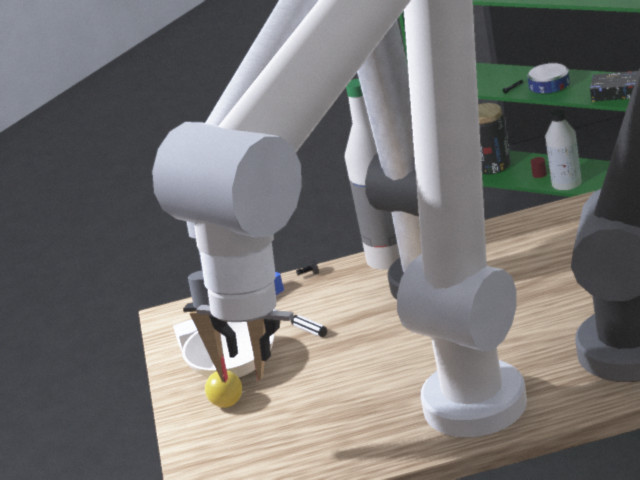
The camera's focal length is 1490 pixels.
Q: Say the depth of the spot at (x=22, y=12). [m]
A: 5.25 metres
Q: How far is the screwdriver @ (x=309, y=325) located from the ball @ (x=223, y=391) in m?
A: 0.20 metres
Q: Does the gap between the lens and the ball @ (x=223, y=391) exceed 0.9 metres? Write 1 for yes and 0 for no.
A: 1
Q: Estimate the distance between the camera and the screwdriver @ (x=309, y=325). [m]
A: 2.18 metres
Q: the depth at the spot at (x=51, y=395) in m?
A: 3.66 metres
Q: Depth check: is the spot at (x=523, y=136) in front of the spot at (x=509, y=154) from the camera's point of view? Write 1 for yes and 0 for no.
A: 0
